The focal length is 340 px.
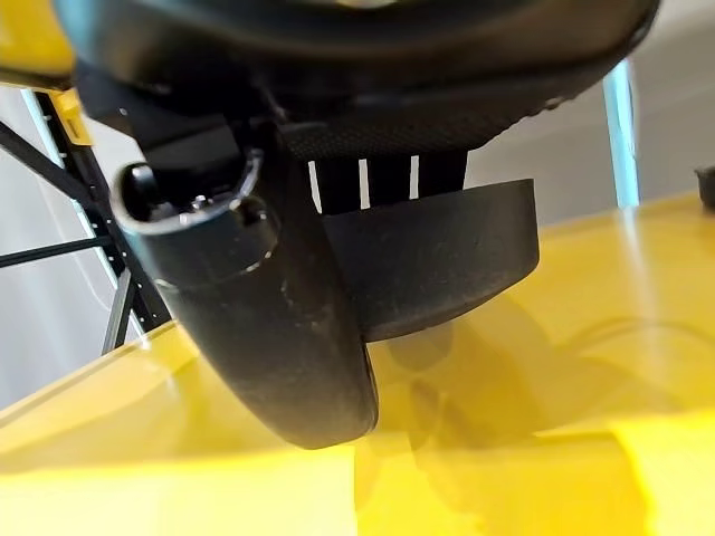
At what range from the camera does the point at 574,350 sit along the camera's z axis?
13.2cm

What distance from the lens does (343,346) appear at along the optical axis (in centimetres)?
6.8

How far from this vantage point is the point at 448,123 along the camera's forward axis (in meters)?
0.068

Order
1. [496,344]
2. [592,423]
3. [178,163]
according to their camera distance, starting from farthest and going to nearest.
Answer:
[496,344] → [592,423] → [178,163]

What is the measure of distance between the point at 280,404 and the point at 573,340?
125 mm

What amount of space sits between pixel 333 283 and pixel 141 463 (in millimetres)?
138

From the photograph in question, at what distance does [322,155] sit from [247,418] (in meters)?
0.121

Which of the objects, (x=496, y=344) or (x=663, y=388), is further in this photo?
(x=496, y=344)

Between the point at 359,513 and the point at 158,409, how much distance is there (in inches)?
5.92

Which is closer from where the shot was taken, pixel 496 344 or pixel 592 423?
pixel 592 423

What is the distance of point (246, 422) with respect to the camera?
14.6 centimetres

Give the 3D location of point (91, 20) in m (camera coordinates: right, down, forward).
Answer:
(-0.033, -0.032, 0.041)

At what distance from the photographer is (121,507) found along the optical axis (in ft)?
0.392

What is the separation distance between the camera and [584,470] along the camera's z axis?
3.24 inches

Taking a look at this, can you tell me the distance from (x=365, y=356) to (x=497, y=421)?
2.39 inches

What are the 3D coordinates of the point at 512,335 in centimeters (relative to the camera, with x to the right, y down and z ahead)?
(7.1, 2.6, 15.4)

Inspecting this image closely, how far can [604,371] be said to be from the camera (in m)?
0.117

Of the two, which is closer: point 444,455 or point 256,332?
point 256,332

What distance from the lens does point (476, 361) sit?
0.141 metres

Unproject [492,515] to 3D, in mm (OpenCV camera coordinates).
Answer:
(34, 59, 84)

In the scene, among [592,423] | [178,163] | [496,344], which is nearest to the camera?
[178,163]

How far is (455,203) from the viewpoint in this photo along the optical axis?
0.076 metres

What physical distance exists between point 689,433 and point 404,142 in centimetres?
10.0
